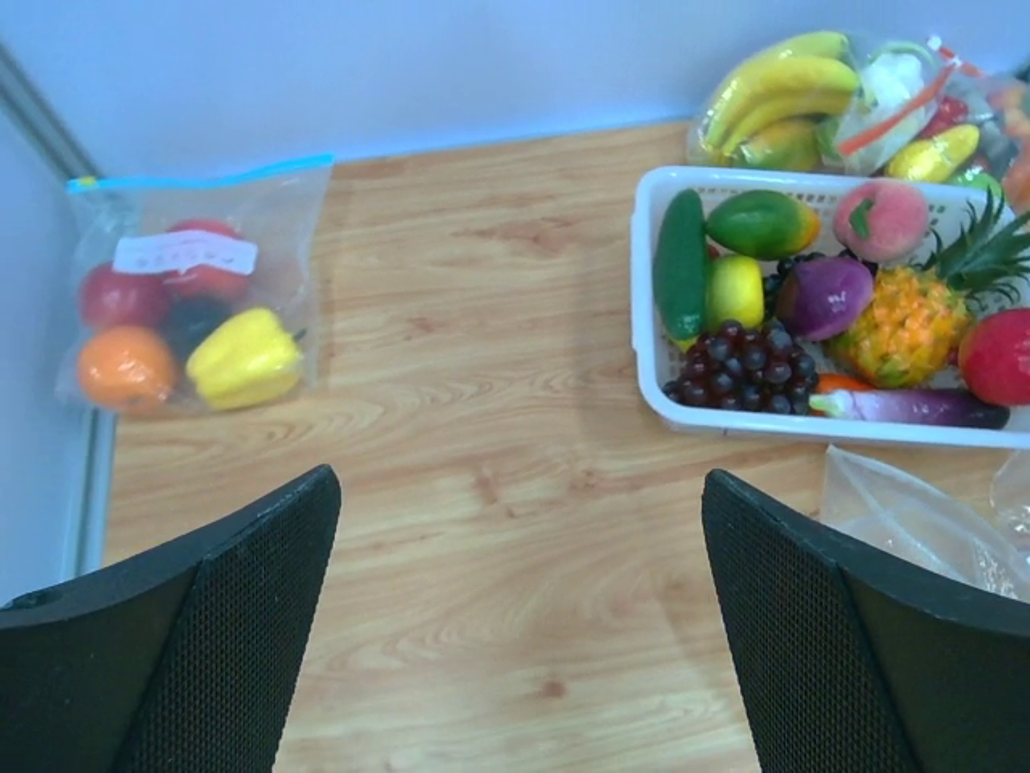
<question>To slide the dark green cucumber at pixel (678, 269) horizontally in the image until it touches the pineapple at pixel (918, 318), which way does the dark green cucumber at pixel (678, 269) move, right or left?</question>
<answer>Right.</answer>
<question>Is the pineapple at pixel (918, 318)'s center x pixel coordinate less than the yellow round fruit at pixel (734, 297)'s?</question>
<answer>No.</answer>
